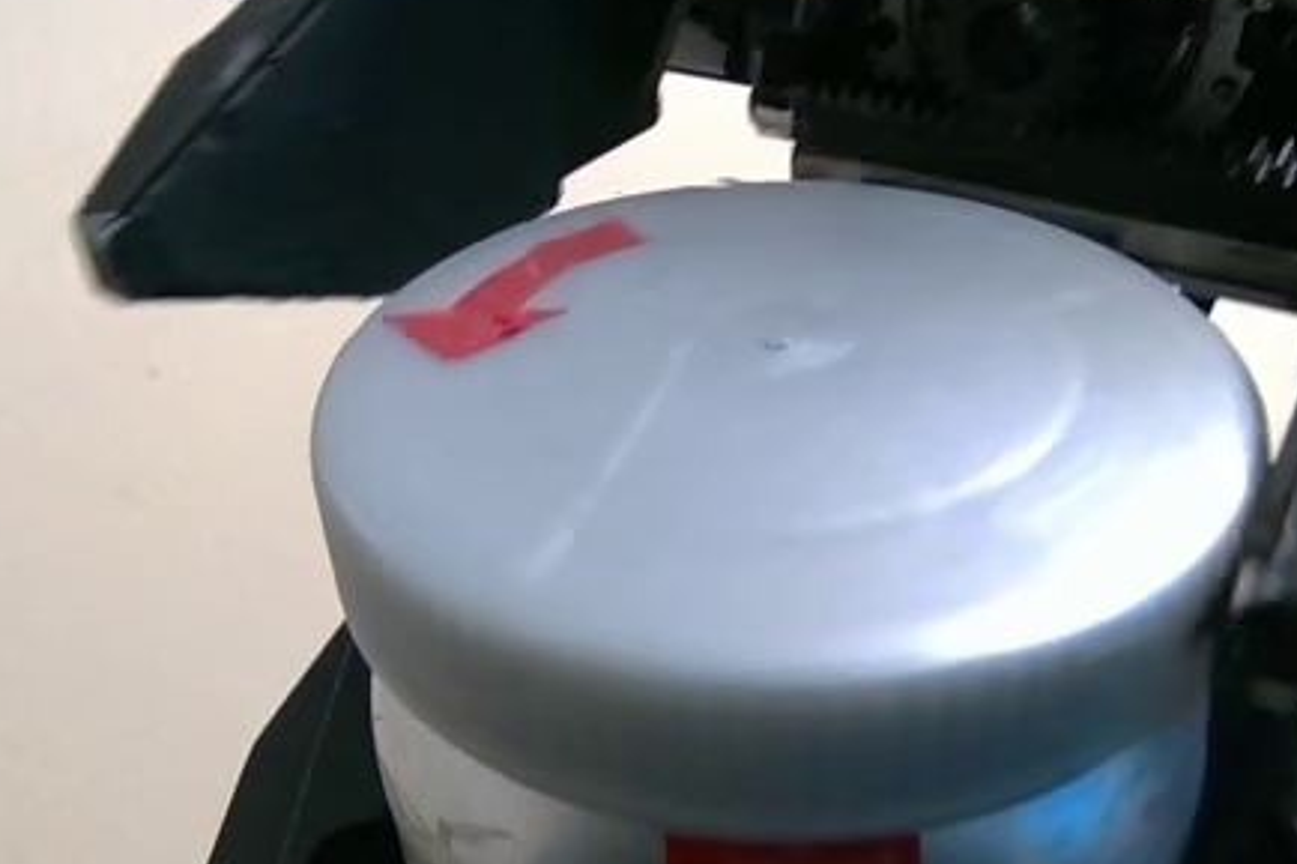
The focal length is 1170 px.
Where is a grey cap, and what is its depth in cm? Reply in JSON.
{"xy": [832, 518], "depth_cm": 6.5}
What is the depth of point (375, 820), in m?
0.078
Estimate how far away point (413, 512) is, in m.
0.067
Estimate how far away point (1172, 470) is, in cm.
6.9
